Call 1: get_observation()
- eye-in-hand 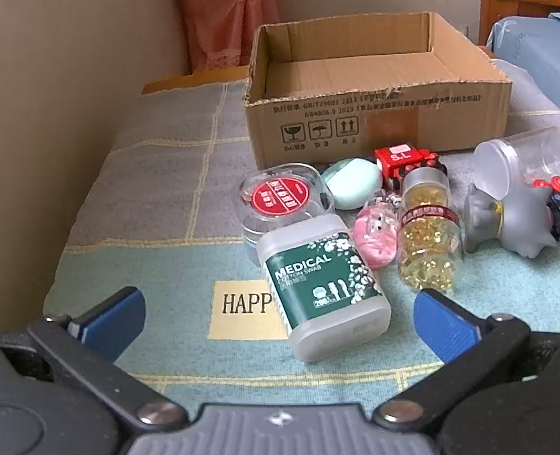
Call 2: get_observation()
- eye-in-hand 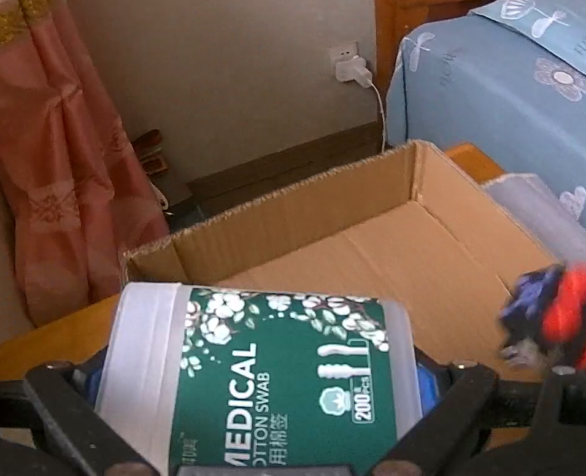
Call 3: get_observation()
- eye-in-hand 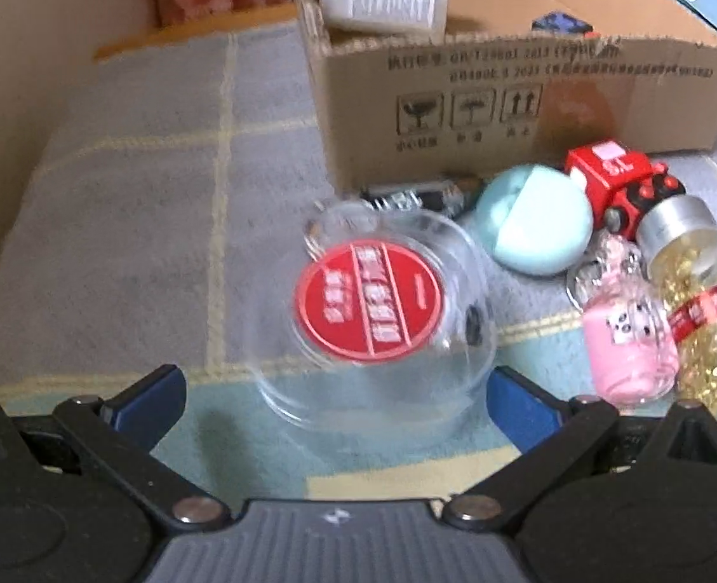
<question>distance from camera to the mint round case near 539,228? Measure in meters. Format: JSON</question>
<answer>{"result_m": 0.182}</answer>
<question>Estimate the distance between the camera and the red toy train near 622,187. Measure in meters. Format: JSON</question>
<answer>{"result_m": 0.189}</answer>
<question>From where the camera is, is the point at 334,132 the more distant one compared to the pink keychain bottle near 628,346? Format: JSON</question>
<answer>{"result": true}</answer>
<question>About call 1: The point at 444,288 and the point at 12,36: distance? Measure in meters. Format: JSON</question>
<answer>{"result_m": 0.484}</answer>
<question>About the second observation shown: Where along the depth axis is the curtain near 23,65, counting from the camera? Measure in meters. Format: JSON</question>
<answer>{"result_m": 0.562}</answer>
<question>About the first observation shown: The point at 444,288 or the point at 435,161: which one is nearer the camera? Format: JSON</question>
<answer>{"result": "point at 444,288"}</answer>
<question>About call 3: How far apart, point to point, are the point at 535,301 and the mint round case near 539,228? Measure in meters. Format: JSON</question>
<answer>{"result_m": 0.030}</answer>
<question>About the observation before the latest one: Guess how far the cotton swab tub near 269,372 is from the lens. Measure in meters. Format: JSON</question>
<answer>{"result_m": 0.111}</answer>
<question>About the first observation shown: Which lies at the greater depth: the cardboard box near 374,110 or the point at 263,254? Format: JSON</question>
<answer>{"result": "cardboard box near 374,110"}</answer>
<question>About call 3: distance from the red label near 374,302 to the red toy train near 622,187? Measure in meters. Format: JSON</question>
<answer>{"result_m": 0.135}</answer>
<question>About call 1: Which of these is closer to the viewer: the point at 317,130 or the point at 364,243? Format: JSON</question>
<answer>{"result": "point at 364,243"}</answer>
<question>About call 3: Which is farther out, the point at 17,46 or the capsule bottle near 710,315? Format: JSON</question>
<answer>{"result": "point at 17,46"}</answer>
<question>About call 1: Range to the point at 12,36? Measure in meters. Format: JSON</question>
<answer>{"result_m": 0.344}</answer>
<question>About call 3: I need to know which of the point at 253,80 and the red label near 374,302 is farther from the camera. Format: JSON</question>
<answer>{"result": "point at 253,80"}</answer>
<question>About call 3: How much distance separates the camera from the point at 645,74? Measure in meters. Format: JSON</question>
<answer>{"result_m": 0.186}</answer>
